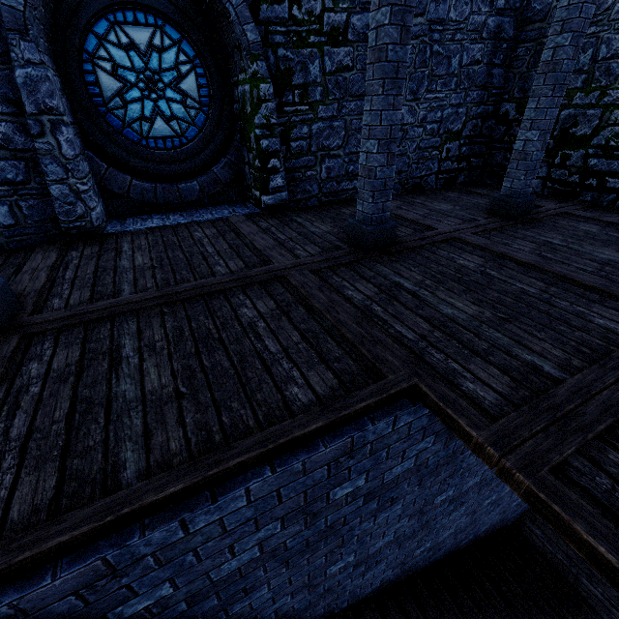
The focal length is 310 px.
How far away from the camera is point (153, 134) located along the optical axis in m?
5.93

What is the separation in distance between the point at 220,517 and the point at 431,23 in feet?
28.7

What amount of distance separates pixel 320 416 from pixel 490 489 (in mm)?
4490

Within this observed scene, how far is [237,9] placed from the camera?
184 inches

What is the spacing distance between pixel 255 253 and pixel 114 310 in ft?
6.58

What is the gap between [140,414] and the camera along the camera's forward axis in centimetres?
215

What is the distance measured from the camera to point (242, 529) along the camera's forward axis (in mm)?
2037

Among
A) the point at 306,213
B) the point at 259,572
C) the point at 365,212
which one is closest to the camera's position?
the point at 259,572

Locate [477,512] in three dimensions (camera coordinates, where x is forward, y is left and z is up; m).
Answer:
(5.21, -2.83, -3.41)

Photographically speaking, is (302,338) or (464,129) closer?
(302,338)

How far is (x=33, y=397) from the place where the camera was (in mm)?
2295

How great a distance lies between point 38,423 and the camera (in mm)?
2098

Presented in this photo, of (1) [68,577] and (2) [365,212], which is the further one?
(2) [365,212]

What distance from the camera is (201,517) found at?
1776mm

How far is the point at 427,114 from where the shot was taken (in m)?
7.13

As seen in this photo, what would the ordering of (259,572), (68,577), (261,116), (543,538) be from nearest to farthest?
(68,577)
(259,572)
(261,116)
(543,538)

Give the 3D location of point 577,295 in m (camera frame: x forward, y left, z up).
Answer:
(3.43, -2.98, 0.16)

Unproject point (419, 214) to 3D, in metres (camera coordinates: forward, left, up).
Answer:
(6.20, -2.20, 1.91)

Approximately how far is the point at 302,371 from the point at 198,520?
1.16 metres

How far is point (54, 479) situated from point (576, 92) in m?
10.1

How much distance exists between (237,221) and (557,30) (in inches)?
226

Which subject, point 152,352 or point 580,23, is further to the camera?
point 580,23

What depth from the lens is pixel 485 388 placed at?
230cm
